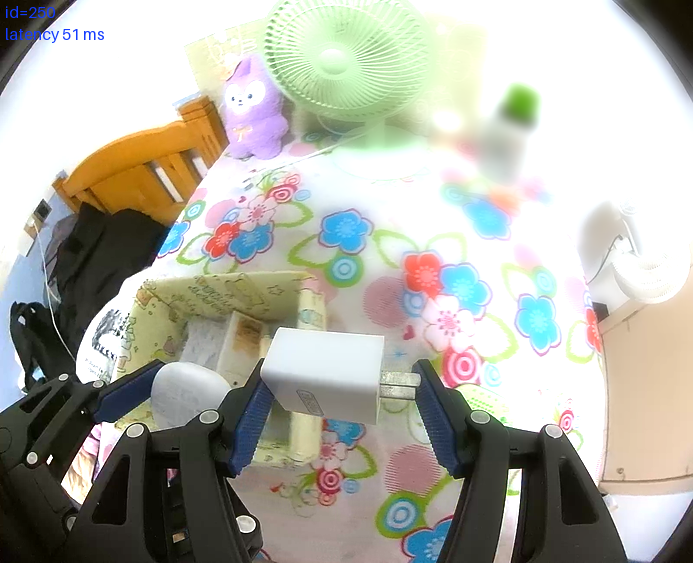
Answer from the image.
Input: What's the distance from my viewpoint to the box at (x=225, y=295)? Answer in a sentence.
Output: The box at (x=225, y=295) sits 23.9 cm from the camera.
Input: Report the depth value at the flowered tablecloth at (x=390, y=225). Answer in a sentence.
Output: The range from the camera to the flowered tablecloth at (x=390, y=225) is 35.7 cm.
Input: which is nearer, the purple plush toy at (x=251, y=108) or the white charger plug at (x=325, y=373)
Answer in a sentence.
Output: In the depth comparison of the purple plush toy at (x=251, y=108) and the white charger plug at (x=325, y=373), the closer one is the white charger plug.
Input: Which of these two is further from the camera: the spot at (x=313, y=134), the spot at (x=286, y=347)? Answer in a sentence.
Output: Of the pair the spot at (x=313, y=134) and the spot at (x=286, y=347), the one farther out is the spot at (x=313, y=134).
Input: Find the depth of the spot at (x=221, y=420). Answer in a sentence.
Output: The camera is separated from the spot at (x=221, y=420) by 7.3 cm.
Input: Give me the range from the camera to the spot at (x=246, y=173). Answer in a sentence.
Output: Looking through the camera, the spot at (x=246, y=173) is about 44.8 cm away.
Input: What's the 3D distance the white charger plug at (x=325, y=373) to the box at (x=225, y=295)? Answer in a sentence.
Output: A string stretched from the white charger plug at (x=325, y=373) to the box at (x=225, y=295) would measure 18.4 cm.
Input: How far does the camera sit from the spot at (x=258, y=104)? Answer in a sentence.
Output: The spot at (x=258, y=104) is at a depth of 37.1 cm.
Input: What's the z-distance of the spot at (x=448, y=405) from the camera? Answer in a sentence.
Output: The distance from the camera to the spot at (x=448, y=405) is 8.2 cm.
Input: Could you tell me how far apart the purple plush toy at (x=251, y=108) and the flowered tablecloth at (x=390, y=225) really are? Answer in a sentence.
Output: The real-world distance between the purple plush toy at (x=251, y=108) and the flowered tablecloth at (x=390, y=225) is approximately 33.5 cm.
